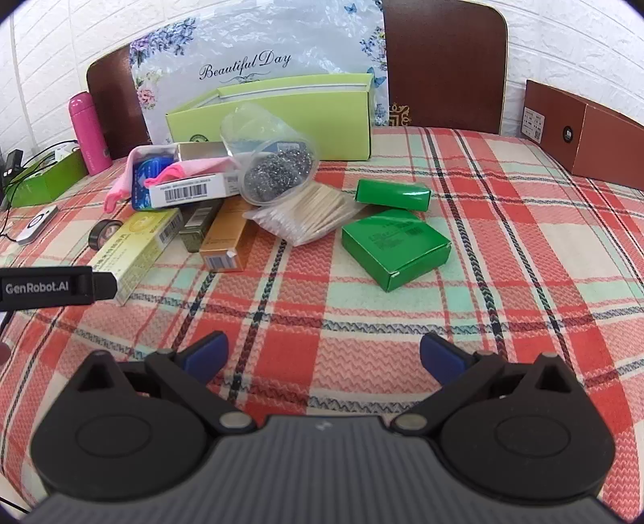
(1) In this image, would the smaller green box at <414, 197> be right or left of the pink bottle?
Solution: Right.
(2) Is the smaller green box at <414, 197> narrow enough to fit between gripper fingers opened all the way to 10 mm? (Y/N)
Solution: N.
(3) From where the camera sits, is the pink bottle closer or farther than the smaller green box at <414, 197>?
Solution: Farther.
